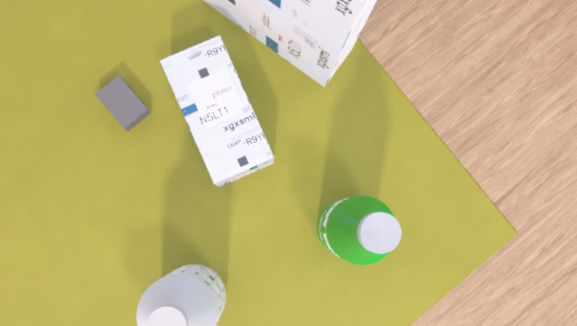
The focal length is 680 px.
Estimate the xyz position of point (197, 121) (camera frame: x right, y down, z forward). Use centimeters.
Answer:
(-8.6, -4.0, 65.1)

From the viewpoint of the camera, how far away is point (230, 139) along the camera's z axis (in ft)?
2.13

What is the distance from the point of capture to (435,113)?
1.66m

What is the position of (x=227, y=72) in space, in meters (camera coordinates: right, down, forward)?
(-0.059, -0.087, 0.656)

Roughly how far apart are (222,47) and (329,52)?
116mm

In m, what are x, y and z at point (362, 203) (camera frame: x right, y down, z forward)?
(0.062, 0.034, 0.566)

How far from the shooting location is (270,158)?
0.65 metres

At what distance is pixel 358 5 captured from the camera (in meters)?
0.45

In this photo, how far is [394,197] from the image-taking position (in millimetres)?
727

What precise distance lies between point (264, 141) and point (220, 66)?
0.274 feet

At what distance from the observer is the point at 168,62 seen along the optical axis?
2.148 ft

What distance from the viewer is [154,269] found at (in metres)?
0.71

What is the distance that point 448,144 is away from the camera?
1657 mm

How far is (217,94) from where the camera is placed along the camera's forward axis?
654 millimetres

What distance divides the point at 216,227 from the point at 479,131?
1100 mm

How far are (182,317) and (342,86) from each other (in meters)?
0.33
